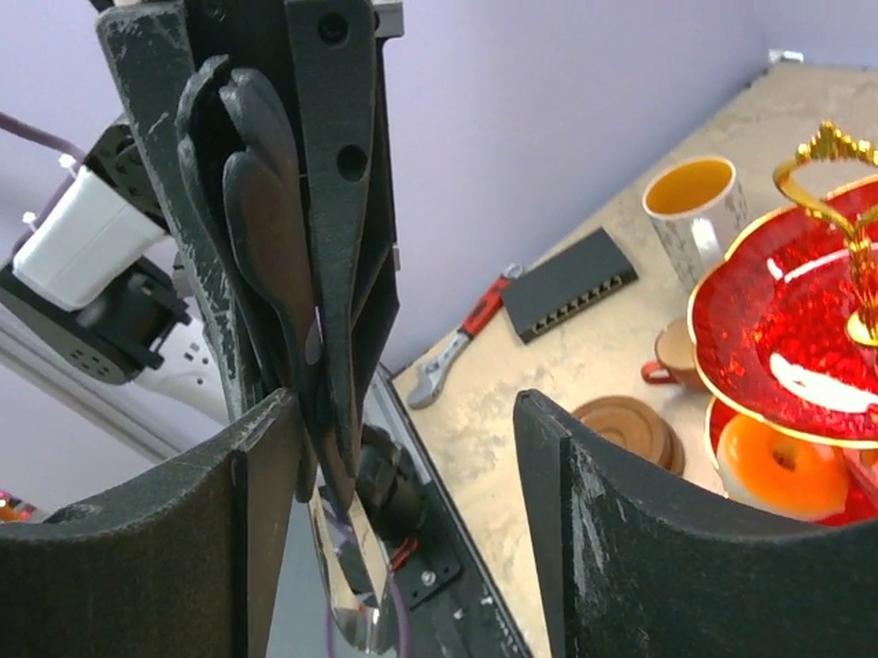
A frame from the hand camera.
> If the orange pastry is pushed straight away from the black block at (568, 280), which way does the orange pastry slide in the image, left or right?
right
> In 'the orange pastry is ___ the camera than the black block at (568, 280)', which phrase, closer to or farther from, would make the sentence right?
closer to
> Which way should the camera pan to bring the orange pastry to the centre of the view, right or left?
right
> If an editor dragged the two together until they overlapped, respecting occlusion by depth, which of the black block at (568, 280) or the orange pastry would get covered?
the black block
